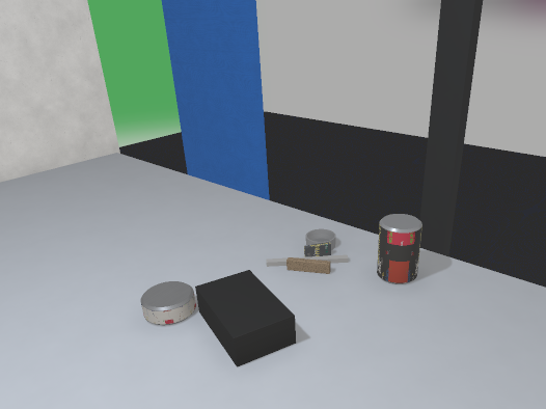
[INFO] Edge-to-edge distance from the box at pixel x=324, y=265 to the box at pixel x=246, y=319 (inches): 4 in
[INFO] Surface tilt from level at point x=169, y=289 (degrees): 0 degrees
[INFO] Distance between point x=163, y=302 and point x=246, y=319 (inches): 6 in
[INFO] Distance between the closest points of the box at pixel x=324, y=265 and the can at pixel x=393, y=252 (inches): 3 in
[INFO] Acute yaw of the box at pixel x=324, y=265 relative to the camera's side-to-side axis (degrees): 17 degrees
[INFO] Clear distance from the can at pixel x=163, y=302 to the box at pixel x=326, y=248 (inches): 9 in
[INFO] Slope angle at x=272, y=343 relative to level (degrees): 90 degrees
